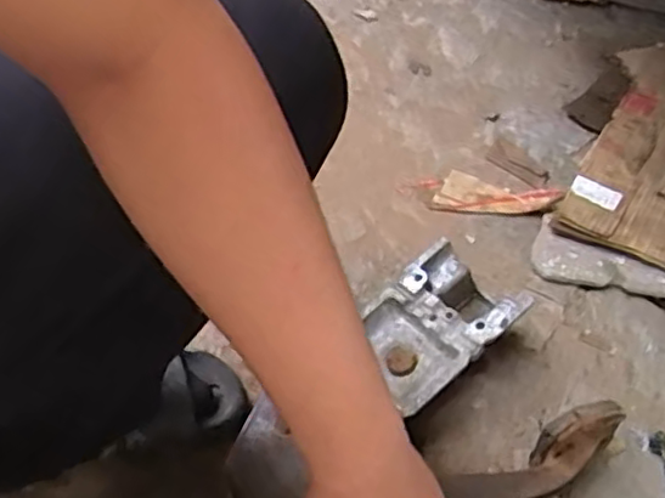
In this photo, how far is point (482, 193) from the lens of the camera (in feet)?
3.328

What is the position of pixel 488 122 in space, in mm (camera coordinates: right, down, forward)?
(239, -195, 1130)

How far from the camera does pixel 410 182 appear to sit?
3.420 ft

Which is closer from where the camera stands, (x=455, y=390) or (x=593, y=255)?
(x=455, y=390)

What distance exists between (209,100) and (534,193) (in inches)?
29.29

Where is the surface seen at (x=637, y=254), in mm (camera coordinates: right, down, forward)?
(368, 7, 881)

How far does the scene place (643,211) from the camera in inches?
36.50

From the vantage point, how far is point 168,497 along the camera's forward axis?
70.6 cm

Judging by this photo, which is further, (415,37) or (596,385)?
(415,37)

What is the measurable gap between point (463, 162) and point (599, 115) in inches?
9.60

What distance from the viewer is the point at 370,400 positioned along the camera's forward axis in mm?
397

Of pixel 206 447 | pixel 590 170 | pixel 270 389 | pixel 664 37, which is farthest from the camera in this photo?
pixel 664 37

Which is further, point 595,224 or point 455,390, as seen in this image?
point 595,224

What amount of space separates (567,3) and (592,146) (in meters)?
0.419

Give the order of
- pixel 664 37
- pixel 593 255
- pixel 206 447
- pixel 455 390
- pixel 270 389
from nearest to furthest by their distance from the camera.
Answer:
1. pixel 270 389
2. pixel 206 447
3. pixel 455 390
4. pixel 593 255
5. pixel 664 37

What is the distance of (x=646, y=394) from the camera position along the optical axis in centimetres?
80.4

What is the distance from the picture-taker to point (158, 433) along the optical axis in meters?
0.718

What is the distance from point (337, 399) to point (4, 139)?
0.216m

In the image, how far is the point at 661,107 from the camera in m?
1.100

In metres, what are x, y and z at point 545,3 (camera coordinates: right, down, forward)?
(0.392, -0.454, 1.353)

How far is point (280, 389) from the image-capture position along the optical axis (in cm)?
39.0

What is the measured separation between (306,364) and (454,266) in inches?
19.33

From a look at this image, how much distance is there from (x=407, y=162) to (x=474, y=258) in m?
0.198
